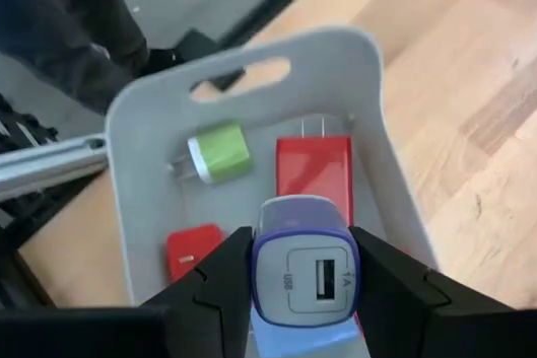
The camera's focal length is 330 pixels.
**Is it accurate to tell a viewer of this photo that the green plug sits on the left side of the red block at (312, 165)?
[A] yes [B] no**
A

**Reading this image like a line of English text, which would you reach first, the red block at (312, 165) or the green plug?
[A] the red block [B] the green plug**
B

**Turn the image a quarter turn anticlockwise: which of the red block at (312, 165) or the blue-rimmed USB charger is then nearer the right-hand edge?
[A] the blue-rimmed USB charger [B] the red block**
A

**If a function returns true when its first argument is nearer the camera, does `check(the green plug, the blue-rimmed USB charger)` return true?
[A] yes [B] no**
B

